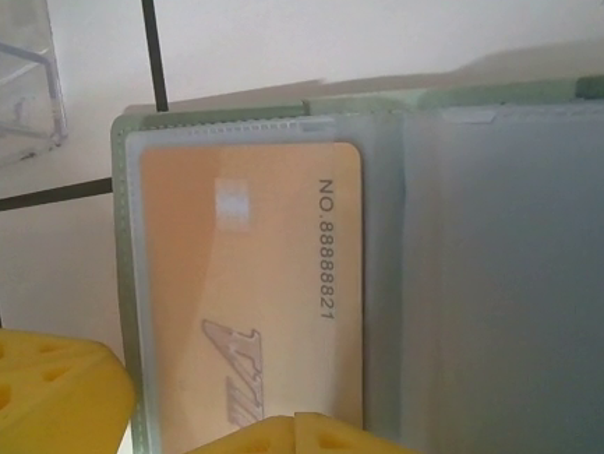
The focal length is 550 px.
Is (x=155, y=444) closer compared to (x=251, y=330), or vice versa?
(x=251, y=330)

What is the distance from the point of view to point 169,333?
0.410ft

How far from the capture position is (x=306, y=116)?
101 mm

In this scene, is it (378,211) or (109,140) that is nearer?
(378,211)

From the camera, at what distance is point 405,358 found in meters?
0.09

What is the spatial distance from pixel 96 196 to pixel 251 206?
0.199ft

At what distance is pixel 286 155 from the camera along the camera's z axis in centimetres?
10.0

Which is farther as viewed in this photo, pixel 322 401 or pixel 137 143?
pixel 137 143

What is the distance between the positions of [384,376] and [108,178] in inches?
3.49

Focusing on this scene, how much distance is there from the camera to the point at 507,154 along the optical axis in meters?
0.08

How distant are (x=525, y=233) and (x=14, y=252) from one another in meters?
0.16

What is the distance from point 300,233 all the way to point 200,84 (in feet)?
0.14

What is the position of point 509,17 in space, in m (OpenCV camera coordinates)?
(0.031, -0.031, 0.083)

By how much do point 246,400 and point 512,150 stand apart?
2.77 inches

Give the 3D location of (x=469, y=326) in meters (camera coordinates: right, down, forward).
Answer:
(0.026, 0.016, 0.087)

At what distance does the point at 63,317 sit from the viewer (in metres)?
0.16

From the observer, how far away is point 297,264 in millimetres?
101

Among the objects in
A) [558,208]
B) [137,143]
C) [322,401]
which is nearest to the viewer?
[558,208]

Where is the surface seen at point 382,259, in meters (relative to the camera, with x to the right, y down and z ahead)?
(0.013, 0.005, 0.093)

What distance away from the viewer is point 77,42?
143 mm

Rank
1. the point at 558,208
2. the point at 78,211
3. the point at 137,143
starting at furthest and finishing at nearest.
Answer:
the point at 78,211 > the point at 137,143 > the point at 558,208

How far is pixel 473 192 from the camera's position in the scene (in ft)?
0.28

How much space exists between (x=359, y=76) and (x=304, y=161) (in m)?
0.02
